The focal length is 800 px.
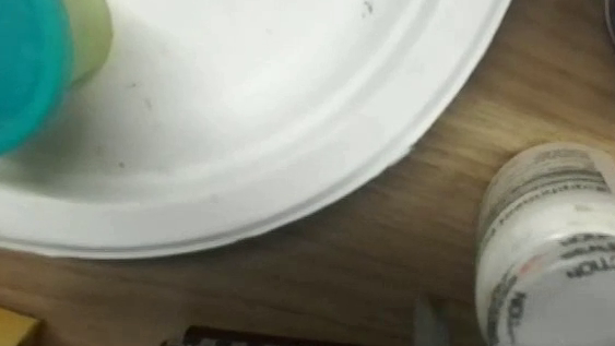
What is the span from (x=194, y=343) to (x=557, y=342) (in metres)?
0.117

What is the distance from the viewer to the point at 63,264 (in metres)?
0.243

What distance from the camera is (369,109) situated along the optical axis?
207 mm

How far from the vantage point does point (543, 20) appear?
214 millimetres

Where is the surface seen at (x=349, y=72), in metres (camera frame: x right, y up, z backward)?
(0.011, 0.026, -0.213)

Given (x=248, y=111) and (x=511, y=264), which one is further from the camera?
(x=248, y=111)

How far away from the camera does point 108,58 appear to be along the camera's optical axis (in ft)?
0.742

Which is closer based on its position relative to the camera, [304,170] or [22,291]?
[304,170]

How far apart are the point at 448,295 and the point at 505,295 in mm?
97

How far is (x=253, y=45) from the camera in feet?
0.728

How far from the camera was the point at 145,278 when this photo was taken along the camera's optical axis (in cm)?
24.3

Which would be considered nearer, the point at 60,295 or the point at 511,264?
the point at 511,264

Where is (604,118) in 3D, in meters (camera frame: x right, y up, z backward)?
(0.084, 0.016, -0.219)

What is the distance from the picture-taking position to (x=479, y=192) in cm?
22.8

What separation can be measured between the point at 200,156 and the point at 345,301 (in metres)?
0.061

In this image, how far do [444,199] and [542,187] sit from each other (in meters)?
0.061

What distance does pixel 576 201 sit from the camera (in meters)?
0.157

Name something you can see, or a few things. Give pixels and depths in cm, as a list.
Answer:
- tray (256, 33): 22.1 cm
- white bottle (577, 283): 13.7 cm
